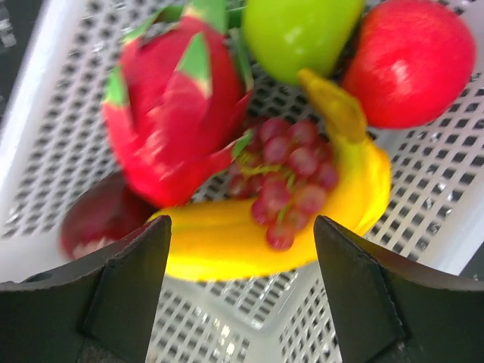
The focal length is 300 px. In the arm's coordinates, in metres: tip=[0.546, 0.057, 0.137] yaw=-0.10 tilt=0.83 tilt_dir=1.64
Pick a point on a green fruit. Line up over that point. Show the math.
Green fruit: pixel (293, 35)
Where the gripper would land: (253, 212)
Error right in the image ≈ 0.025 m
Error up in the image ≈ 0.102 m
Image right, in the arm's axes = (cos(yaw), sin(yaw)) = (cos(-0.10), sin(-0.10)) = (0.995, -0.100)
Image up, in the arm's axes = (-sin(yaw), cos(yaw)) = (0.100, 0.995)
Move = error right × image right + error up × image up = 0.025 × (0.995, -0.100) + 0.102 × (0.100, 0.995) = (0.035, 0.099) m
New position = tip + move = (0.546, 0.057) + (0.035, 0.099) = (0.581, 0.156) m
Length of the move = √(0.035² + 0.099²) = 0.105 m
Lined up to begin with (within 0.02 m)? 0.105 ≥ 0.02, so no
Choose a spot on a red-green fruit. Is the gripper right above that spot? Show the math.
Red-green fruit: pixel (412, 64)
Where the gripper would land: (253, 212)
Error right in the image ≈ 0.089 m
Error up in the image ≈ 0.083 m
Image right, in the arm's axes = (cos(yaw), sin(yaw)) = (cos(-0.10), sin(-0.10)) = (0.995, -0.100)
Image up, in the arm's axes = (-sin(yaw), cos(yaw)) = (0.100, 0.995)
Move = error right × image right + error up × image up = 0.089 × (0.995, -0.100) + 0.083 × (0.100, 0.995) = (0.097, 0.074) m
New position = tip + move = (0.546, 0.057) + (0.097, 0.074) = (0.643, 0.131) m
Length of the move = √(0.097² + 0.074²) = 0.122 m
Lined up (within 0.02 m)? 0.122 ≥ 0.02, so no
